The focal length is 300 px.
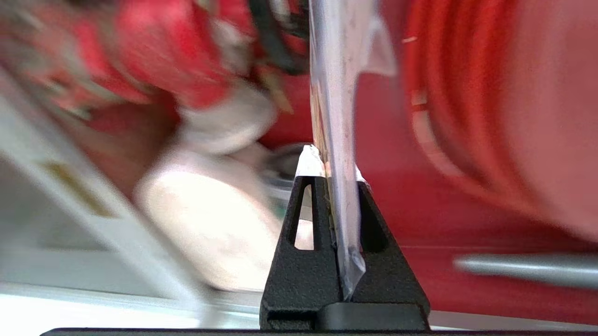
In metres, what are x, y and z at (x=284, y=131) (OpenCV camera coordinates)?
(-0.024, -0.052, 0.427)

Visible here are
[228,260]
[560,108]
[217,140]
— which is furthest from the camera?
[228,260]

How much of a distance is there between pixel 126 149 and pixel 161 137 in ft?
0.209

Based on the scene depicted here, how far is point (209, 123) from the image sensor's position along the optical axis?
31.3 cm

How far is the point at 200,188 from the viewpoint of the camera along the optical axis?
0.371m

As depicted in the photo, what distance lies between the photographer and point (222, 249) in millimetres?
447

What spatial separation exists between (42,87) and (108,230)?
6.91 inches

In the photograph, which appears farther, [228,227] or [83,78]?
[228,227]

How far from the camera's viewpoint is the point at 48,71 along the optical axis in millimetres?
278

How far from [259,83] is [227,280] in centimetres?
32.4

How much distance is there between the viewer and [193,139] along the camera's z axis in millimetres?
318

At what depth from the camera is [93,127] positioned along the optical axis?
357 millimetres

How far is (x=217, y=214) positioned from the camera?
1.308ft

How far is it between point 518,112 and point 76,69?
376 mm

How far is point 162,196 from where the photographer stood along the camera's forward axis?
1.273 ft

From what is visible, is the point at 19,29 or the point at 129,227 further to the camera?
the point at 129,227

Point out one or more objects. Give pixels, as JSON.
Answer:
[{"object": "inspection card", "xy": [338, 108]}, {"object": "red hose reel", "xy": [471, 103]}]

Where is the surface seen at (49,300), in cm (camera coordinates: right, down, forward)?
(-54.5, 28.3, 65.2)
